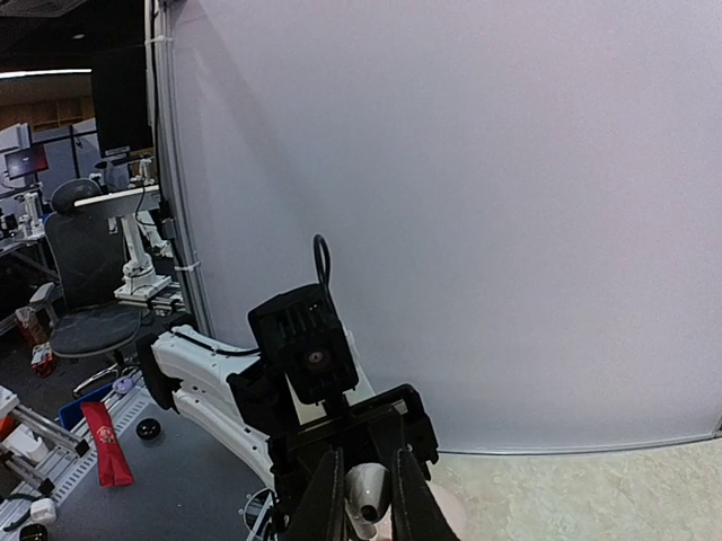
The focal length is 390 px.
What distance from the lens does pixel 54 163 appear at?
8.991 feet

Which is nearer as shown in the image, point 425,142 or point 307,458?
point 307,458

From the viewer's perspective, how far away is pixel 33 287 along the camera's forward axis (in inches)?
84.27

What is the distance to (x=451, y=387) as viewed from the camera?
0.568 m

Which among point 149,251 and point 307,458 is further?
point 149,251

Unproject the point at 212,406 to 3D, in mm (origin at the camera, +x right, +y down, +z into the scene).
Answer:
(-193, 177, 449)

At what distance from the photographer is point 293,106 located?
18.46 inches

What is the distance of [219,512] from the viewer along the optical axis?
463 mm

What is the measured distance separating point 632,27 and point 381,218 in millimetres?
424

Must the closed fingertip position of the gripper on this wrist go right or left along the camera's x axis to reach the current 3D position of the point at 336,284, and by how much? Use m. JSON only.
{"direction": "left", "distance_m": 0.038}

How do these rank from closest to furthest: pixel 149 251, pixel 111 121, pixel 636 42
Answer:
pixel 636 42 < pixel 111 121 < pixel 149 251

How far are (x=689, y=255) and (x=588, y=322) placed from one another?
190 millimetres

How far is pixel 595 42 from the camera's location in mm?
352

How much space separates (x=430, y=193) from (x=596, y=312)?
11.63 inches

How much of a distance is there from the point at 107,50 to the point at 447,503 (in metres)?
0.944

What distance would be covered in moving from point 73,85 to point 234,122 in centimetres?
463.9

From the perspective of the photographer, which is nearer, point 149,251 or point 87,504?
point 87,504

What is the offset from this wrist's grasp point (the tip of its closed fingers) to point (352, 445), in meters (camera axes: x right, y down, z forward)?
(-0.007, 0.051, 0.116)

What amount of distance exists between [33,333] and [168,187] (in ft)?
9.159

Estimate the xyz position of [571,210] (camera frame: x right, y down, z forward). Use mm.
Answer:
(267, -75, 439)

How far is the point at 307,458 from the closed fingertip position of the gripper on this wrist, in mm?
118

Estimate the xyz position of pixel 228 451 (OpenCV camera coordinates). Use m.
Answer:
(-0.228, 0.311, 0.579)

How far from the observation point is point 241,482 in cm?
51.9

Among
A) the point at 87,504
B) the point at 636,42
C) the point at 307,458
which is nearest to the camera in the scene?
the point at 307,458

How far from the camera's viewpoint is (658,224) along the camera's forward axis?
415mm

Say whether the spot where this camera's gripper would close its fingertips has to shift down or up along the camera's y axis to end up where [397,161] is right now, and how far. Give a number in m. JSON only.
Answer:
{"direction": "up", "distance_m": 0.186}

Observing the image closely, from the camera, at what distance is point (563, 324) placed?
497mm
